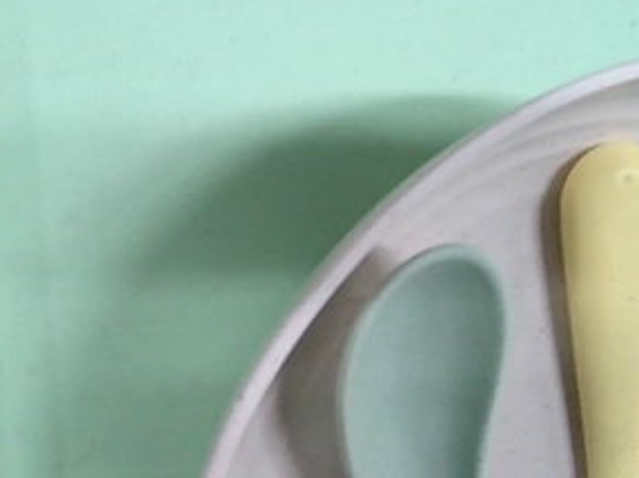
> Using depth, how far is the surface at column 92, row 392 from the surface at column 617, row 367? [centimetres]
11.6 centimetres.
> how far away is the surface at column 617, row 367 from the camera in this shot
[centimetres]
19.9 centimetres.
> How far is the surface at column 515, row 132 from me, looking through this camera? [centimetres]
16.9 centimetres.
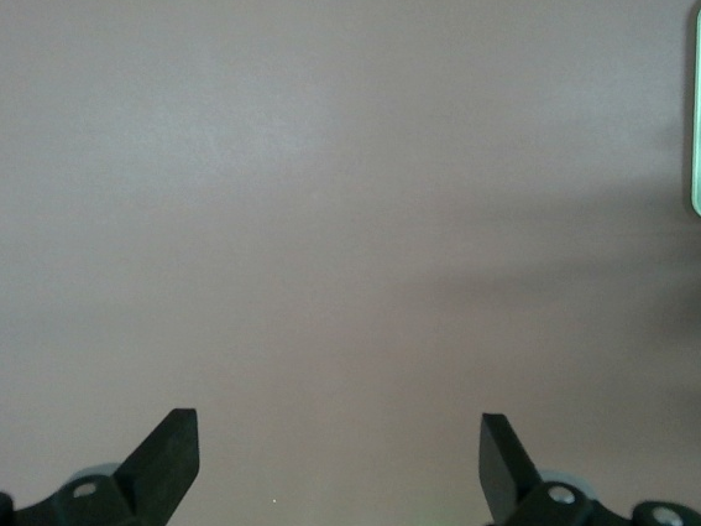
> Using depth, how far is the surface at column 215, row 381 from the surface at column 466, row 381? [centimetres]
32.9 centimetres.
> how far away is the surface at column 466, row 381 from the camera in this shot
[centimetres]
61.9 centimetres.
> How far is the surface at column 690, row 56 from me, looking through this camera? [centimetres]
53.2 centimetres.
